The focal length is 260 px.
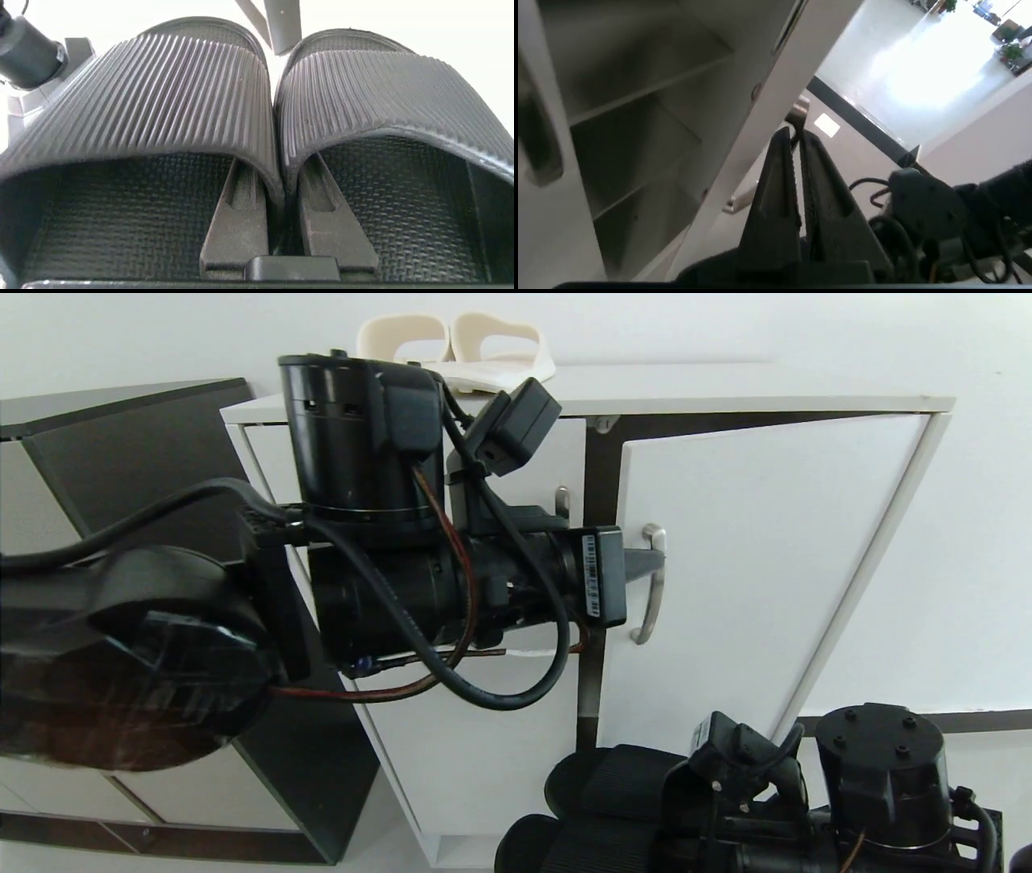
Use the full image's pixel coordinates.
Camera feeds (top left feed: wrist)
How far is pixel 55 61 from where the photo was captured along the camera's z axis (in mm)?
363

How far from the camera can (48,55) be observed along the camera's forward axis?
355 mm

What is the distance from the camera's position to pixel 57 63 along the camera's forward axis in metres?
0.367
